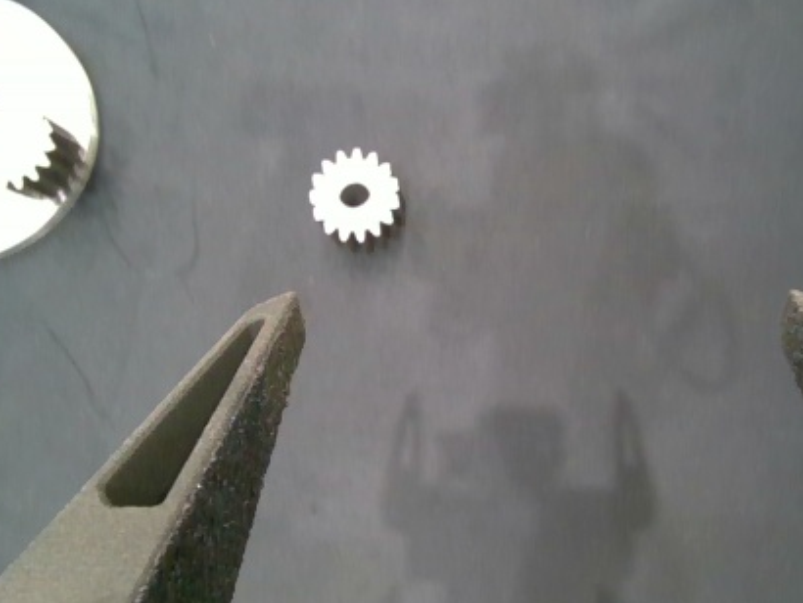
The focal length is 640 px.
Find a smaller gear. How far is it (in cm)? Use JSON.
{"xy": [353, 196], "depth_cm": 30.7}
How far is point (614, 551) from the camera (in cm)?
30.7
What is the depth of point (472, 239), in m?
0.32
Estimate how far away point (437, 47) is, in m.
0.33
